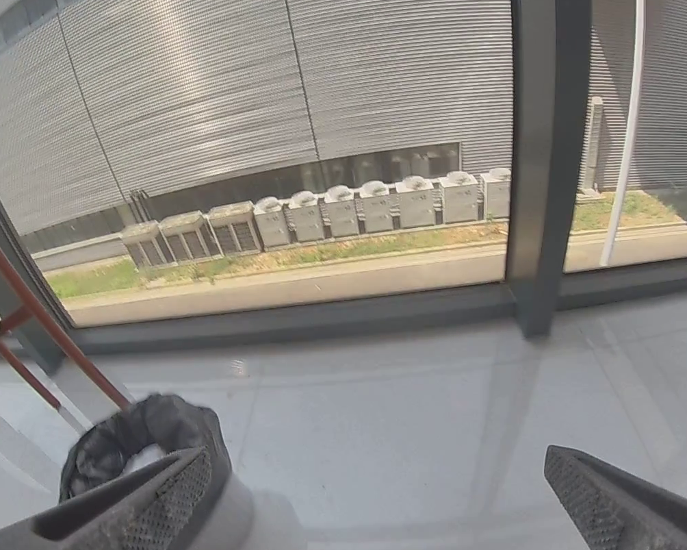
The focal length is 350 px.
So how far away from us is the spot at (547, 202) in this picture?
Answer: The depth is 23.0 inches.
Which is the more distant of the spot at (122, 468) and the spot at (502, 368)?
Answer: The spot at (502, 368).
Checking: how far is the spot at (506, 374) from my camera right now?
Answer: 27.9 inches from the camera.
Given the spot at (222, 131) and the spot at (376, 534), return the one closer to the camera.
Answer: Pretty sure it's the spot at (376, 534).
